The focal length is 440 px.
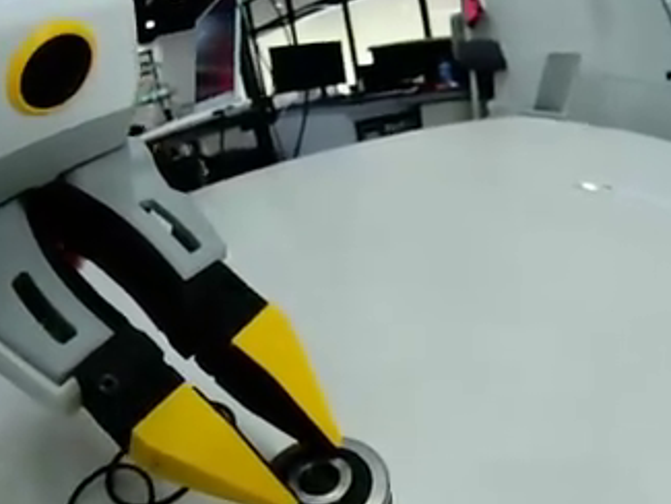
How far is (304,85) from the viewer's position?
2.393 meters

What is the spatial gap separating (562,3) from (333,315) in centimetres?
221.0

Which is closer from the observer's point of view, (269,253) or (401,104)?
(269,253)

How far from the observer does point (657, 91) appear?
142.6 centimetres

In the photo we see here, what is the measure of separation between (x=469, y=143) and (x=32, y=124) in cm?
64.2

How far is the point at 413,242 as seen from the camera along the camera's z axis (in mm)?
313

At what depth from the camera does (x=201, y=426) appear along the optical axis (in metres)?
0.098

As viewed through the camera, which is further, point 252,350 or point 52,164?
point 252,350

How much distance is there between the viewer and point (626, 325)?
7.68 inches

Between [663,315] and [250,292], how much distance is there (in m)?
0.225

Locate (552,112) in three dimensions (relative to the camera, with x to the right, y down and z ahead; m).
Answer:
(1.009, -0.692, 1.821)

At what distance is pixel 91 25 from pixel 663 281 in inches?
12.32

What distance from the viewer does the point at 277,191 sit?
51.3cm

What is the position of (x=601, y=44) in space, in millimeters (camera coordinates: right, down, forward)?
(1203, -1011, 1586)

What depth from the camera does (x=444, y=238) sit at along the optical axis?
0.314 meters

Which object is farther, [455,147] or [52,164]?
[455,147]

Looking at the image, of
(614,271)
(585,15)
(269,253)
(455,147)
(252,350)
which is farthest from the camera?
(585,15)

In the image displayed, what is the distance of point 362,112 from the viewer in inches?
77.70

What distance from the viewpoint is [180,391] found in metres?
0.101

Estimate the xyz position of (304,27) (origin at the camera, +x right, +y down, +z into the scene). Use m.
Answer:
(-0.307, -2.358, 4.143)

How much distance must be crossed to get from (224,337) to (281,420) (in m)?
0.033

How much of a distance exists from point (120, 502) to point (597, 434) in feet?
0.617

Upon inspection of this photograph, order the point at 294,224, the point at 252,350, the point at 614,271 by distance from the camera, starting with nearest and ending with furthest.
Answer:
the point at 252,350
the point at 614,271
the point at 294,224
